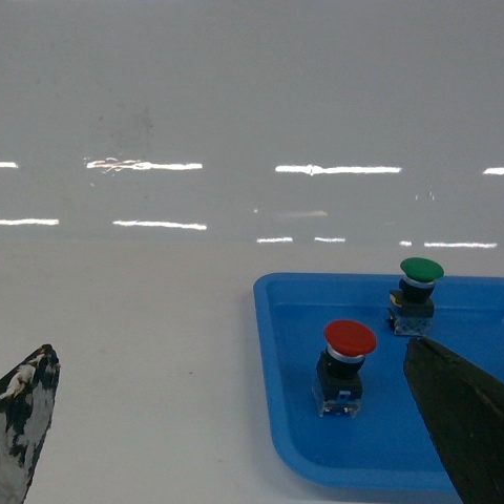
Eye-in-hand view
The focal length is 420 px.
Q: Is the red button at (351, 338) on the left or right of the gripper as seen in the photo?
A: The red button at (351, 338)? right.
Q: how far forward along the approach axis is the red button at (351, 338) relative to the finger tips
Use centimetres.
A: Roughly 17.0 cm.
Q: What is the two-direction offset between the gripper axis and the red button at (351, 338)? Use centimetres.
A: Shift 11.0 cm to the right and 14.3 cm down.
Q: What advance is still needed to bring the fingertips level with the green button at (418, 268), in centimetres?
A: Looks like 27.5 cm.
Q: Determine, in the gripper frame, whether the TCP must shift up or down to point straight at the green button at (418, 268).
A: Move the gripper down.
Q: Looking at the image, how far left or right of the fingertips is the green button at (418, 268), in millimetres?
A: Just about 211 mm to the right.
